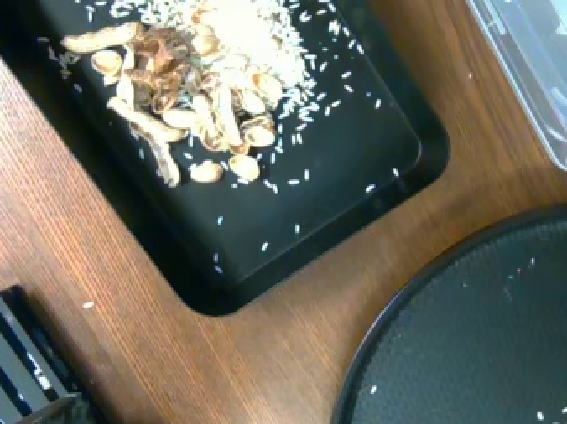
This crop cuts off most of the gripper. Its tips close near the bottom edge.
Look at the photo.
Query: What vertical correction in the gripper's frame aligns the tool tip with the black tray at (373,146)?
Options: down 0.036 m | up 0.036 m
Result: down 0.036 m
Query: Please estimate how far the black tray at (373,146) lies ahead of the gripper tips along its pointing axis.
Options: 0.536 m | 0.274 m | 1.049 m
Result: 0.274 m
